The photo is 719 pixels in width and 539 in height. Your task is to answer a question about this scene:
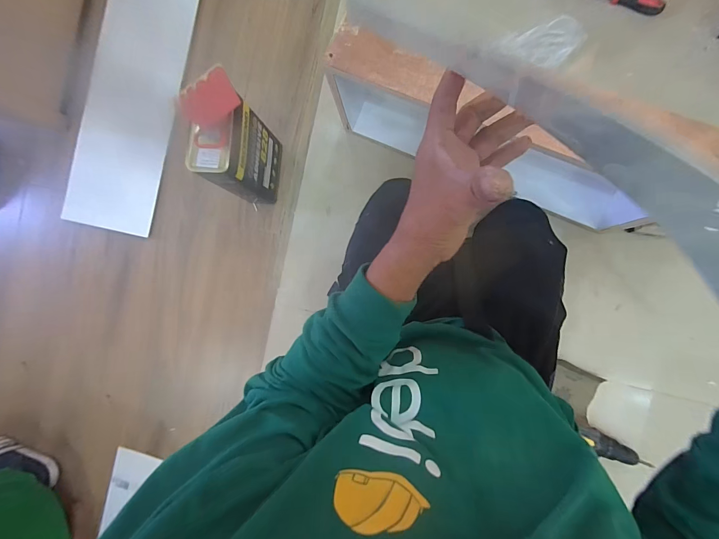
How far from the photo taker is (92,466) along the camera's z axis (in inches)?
34.22

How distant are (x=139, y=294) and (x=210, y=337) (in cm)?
23.7

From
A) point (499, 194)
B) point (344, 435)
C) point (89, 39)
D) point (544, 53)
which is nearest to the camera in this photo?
point (499, 194)

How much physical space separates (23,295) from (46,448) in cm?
43.3

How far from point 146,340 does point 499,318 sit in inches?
35.02

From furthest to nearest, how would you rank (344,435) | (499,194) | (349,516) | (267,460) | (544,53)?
(544,53) > (344,435) > (267,460) > (349,516) > (499,194)

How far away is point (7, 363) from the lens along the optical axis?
0.889 meters

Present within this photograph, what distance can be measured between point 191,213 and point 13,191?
0.553 metres

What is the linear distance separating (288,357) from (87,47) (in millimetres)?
1078

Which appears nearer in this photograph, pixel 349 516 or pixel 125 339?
pixel 349 516

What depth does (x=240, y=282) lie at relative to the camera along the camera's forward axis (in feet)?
2.761

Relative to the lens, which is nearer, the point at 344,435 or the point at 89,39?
the point at 344,435

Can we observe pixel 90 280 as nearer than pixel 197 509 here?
No

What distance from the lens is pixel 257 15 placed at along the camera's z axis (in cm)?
84.6

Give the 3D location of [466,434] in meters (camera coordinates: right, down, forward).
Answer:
(0.095, 0.147, 0.286)

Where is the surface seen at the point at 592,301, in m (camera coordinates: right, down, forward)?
(0.542, 0.075, 0.749)

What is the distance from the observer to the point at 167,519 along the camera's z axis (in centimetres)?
16.7

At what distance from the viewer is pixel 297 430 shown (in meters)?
0.254

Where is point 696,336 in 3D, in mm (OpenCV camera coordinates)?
(685, 136, 657)

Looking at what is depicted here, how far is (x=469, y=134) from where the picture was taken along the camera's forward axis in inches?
10.39

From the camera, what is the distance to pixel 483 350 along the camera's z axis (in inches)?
14.91

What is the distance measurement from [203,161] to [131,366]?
64.4 centimetres

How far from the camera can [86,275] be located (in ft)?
2.943
